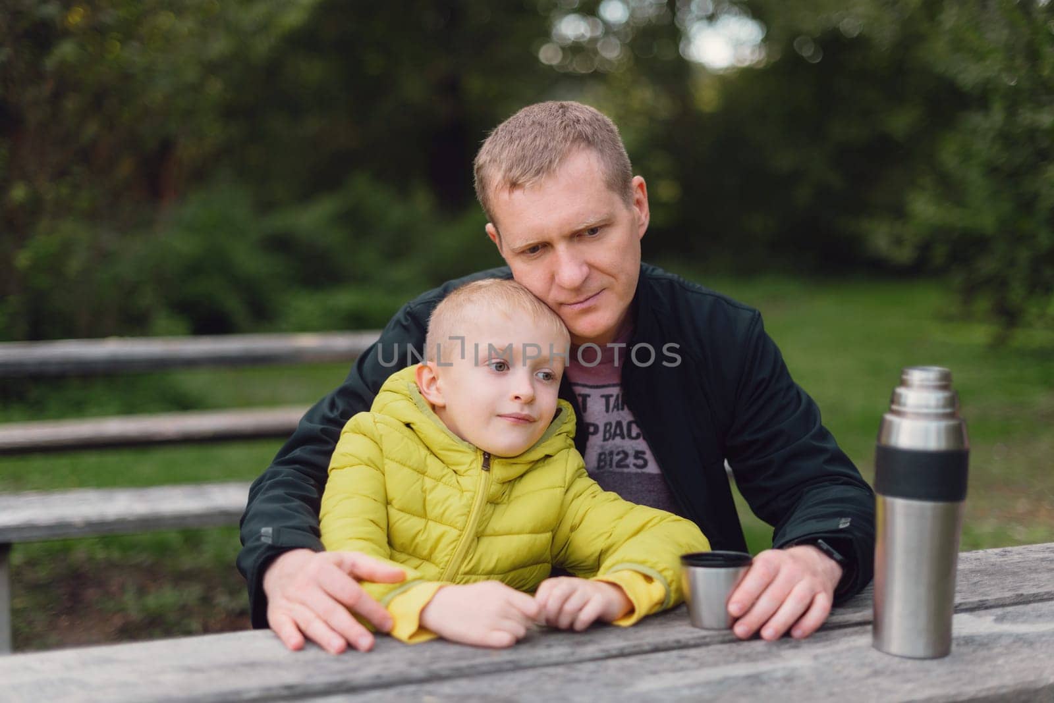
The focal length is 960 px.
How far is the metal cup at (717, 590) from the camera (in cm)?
138.0
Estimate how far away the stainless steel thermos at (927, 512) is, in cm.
123.8
